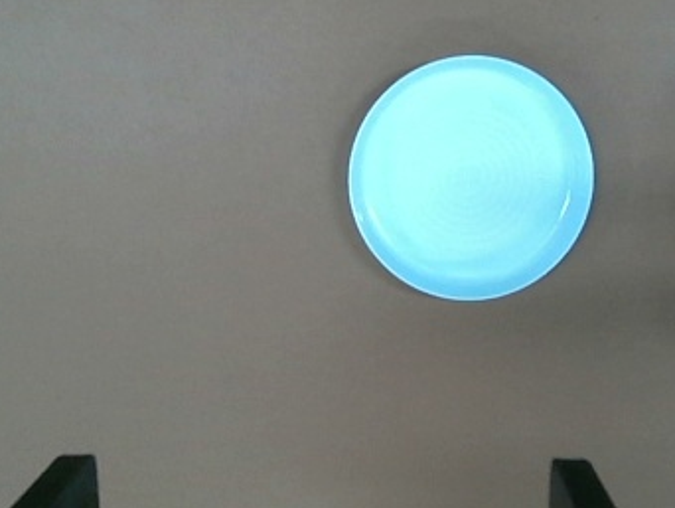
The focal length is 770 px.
How far off is the spot at pixel 160,254 from whoever took this picture, in metres?
0.612 meters
How far off is the spot at pixel 364,163 from whoever took this picture, in metres?
0.582 meters
How far off is the spot at pixel 417,174 from whoever took this picture, in metres?
0.588 meters
How far off is the spot at pixel 239,174 from whoever took this picture, in metres?
0.599 meters
How far off is the spot at pixel 409,178 from whoever took this picture, in metres?
0.589 meters
How far off is the spot at pixel 16,202 from whoever took this picture, in metres?
0.609 meters
Would you say the spot at pixel 123,42 lies more than 0.4 meters from where the camera is?
yes
Say how far the spot at pixel 123,42 is from the spot at pixel 160,254. I need it in metres.
0.166 meters
